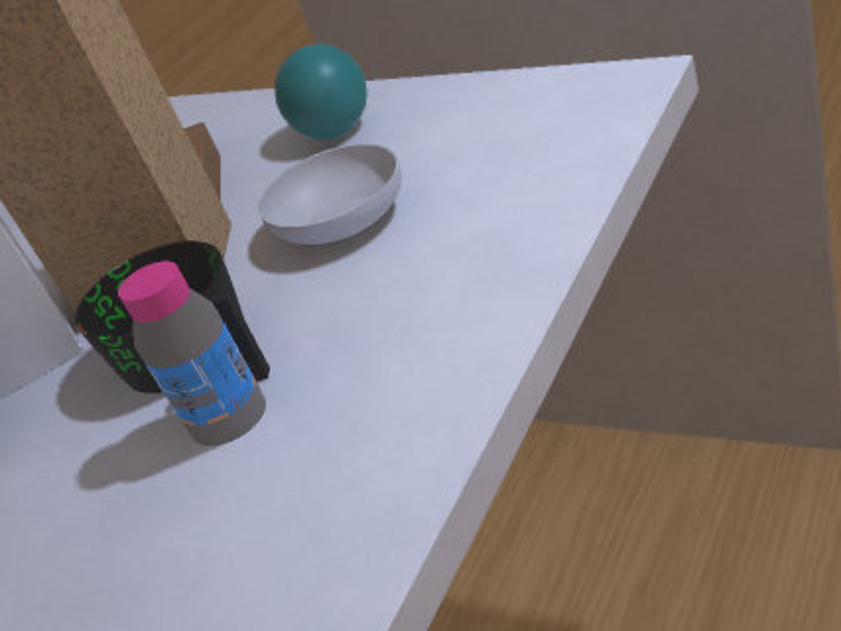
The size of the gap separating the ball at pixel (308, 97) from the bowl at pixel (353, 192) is 5.5 cm.
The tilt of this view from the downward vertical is 56 degrees.
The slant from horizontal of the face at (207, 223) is 90 degrees.
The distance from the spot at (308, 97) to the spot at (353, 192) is 8.9 cm.
